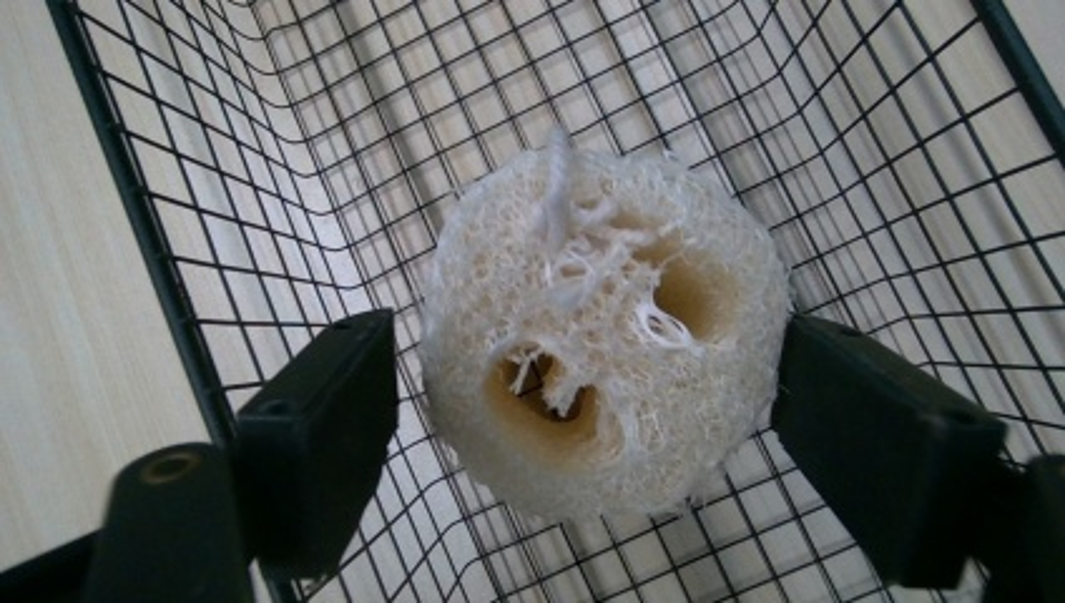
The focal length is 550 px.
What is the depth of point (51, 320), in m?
0.188
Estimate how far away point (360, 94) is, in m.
0.180
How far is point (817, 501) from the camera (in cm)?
15.7
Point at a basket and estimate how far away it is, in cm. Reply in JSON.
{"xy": [305, 119], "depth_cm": 18.2}
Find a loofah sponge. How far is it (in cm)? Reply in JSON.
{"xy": [604, 310], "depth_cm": 7.7}
